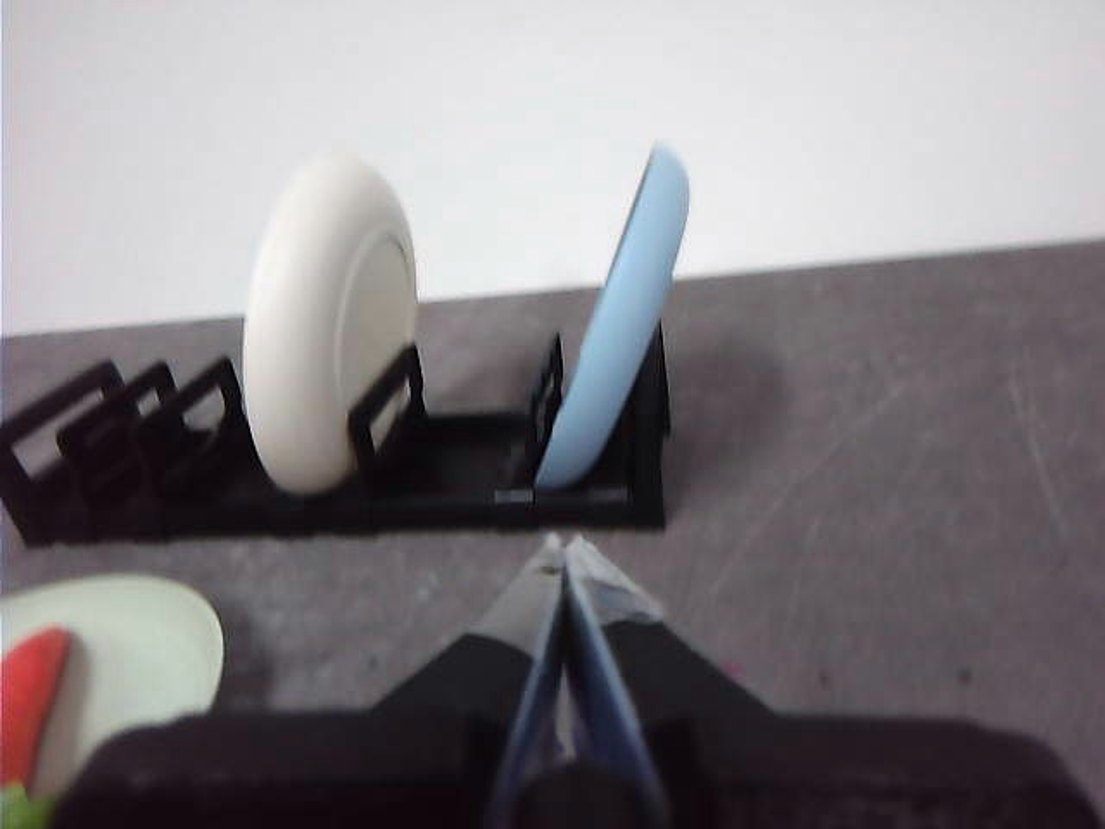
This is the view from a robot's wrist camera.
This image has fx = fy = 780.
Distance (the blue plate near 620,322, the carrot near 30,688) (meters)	0.307
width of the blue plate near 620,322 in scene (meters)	0.030
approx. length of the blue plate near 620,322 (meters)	0.170
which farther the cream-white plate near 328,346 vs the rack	rack
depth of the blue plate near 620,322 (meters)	0.339
